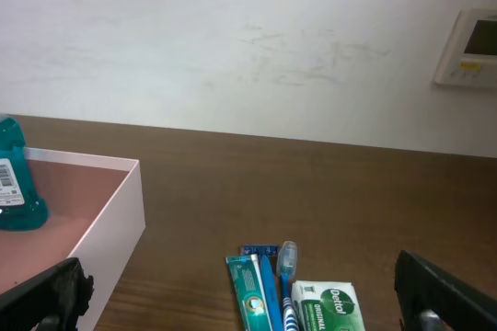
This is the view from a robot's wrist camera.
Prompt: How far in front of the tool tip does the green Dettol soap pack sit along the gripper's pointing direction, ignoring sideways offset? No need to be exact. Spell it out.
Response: Eleven centimetres

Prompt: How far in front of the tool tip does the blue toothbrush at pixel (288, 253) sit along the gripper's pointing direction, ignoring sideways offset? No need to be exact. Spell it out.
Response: Seventeen centimetres

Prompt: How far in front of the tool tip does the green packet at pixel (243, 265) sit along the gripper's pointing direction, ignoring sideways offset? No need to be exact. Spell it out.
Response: Sixteen centimetres

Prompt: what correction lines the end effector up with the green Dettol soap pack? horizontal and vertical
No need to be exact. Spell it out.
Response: Right by eight centimetres and down by fourteen centimetres

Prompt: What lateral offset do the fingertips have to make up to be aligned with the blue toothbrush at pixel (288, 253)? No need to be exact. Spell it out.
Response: Right by six centimetres

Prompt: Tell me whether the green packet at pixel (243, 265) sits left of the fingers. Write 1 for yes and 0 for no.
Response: 0

